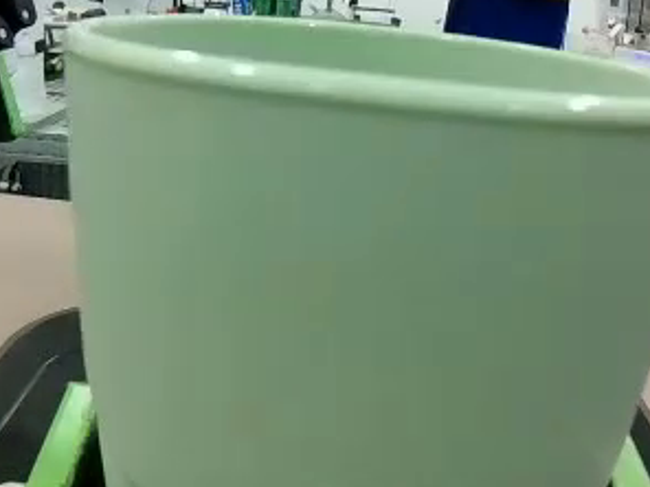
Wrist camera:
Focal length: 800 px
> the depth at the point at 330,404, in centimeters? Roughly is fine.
7 centimeters.
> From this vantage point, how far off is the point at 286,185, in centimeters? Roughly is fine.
6 centimeters.
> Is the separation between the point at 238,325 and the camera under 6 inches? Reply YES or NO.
YES.
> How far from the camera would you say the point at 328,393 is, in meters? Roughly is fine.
0.07 meters.
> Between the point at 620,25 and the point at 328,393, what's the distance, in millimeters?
4971 millimeters.
